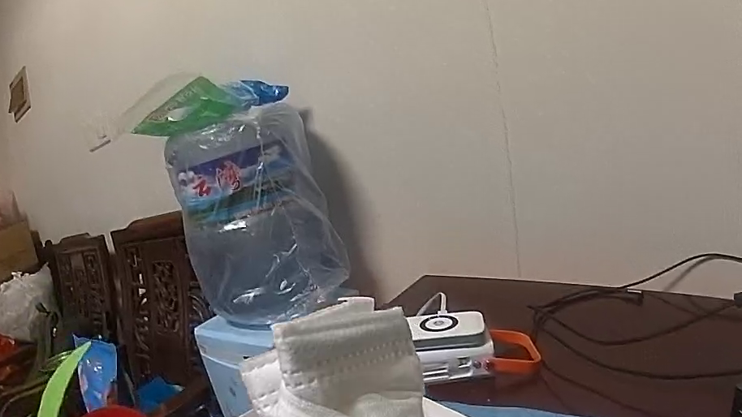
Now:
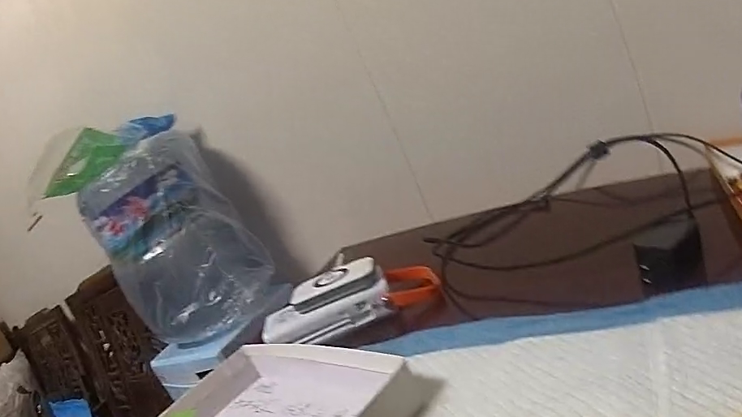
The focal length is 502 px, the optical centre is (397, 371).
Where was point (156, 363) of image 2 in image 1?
[200, 331]
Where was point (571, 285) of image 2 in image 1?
[668, 402]
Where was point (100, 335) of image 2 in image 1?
[138, 278]
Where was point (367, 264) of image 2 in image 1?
[478, 320]
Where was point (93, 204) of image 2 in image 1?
[185, 156]
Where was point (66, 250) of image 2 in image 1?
[127, 182]
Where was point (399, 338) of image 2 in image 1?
[495, 407]
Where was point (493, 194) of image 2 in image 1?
[588, 268]
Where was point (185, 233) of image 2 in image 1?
[273, 214]
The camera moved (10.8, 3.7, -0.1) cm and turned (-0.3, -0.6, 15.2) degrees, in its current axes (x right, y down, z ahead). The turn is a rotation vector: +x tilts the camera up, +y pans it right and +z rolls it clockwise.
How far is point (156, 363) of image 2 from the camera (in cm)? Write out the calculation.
Same point in image 1: (200, 331)
Lens distortion: too large to triangulate
Estimated depth: about 95.7 cm
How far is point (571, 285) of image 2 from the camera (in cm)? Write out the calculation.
Same point in image 1: (668, 402)
Lens distortion: too large to triangulate
Estimated depth: about 44.0 cm
